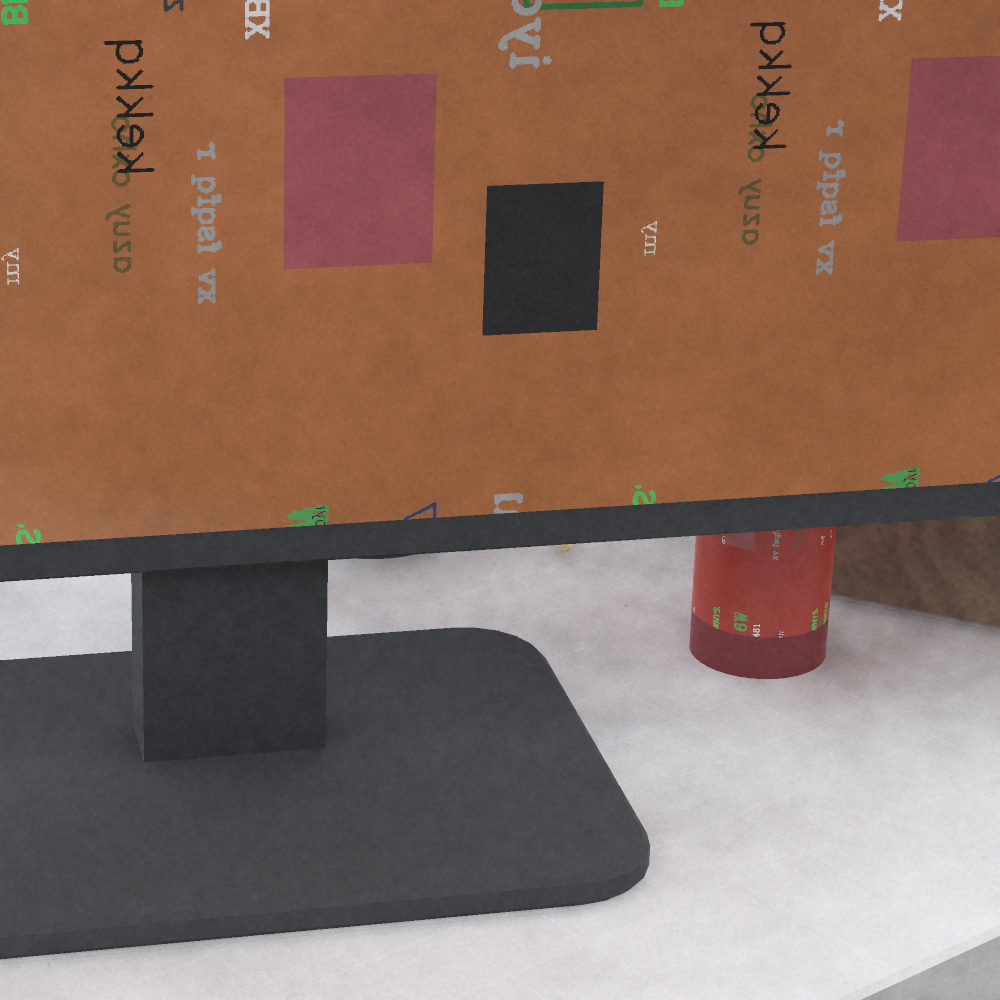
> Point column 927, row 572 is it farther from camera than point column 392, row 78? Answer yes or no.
yes
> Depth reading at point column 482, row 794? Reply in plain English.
The camera is 93.8 cm from point column 482, row 794.
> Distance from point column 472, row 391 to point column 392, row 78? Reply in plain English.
Around 9.7 cm, point to point.
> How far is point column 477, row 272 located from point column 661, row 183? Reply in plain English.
It's about 5.8 cm.
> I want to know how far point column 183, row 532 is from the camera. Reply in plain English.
I'd say 91.3 cm.
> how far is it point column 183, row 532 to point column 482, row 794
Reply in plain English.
Somewhere around 11.8 cm.
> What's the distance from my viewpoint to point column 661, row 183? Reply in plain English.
Somewhere near 90.6 cm.
